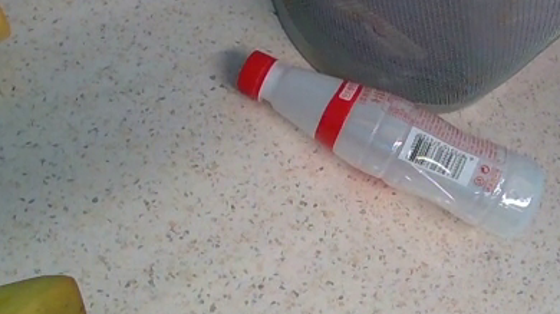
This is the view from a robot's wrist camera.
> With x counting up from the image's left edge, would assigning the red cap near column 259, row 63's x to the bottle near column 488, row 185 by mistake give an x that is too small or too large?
too small
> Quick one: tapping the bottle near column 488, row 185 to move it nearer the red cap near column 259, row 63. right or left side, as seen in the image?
right
